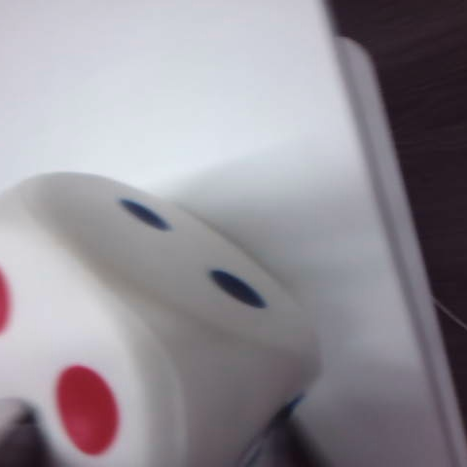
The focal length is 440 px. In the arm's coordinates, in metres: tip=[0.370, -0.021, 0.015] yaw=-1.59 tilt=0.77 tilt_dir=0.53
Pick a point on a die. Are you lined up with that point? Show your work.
Die: at (82, 301)
Spot straight below the gripper: (155, 404)
Offset right in the picture: about -0.005 m
Offset up in the picture: about 0.023 m
Picture right, in the arm's axes = (cos(yaw), sin(yaw)) = (cos(-1.59), sin(-1.59)) = (-0.019, -1.000)
Picture up, in the arm's axes = (-sin(yaw), cos(yaw)) = (1.000, -0.019)
Move = offset right * picture right + offset up * picture up = -0.005 * (-0.019, -1.000) + 0.023 * (1.000, -0.019) = (0.023, 0.005) m
Goal = tip + move = (0.370, -0.021) + (0.023, 0.005) = (0.393, -0.016) m
Distance to move = sqrt(0.023^2 + 0.005^2) = 0.024 m
Lined up (within 0.02 m)? 0.024 >= 0.02, so no
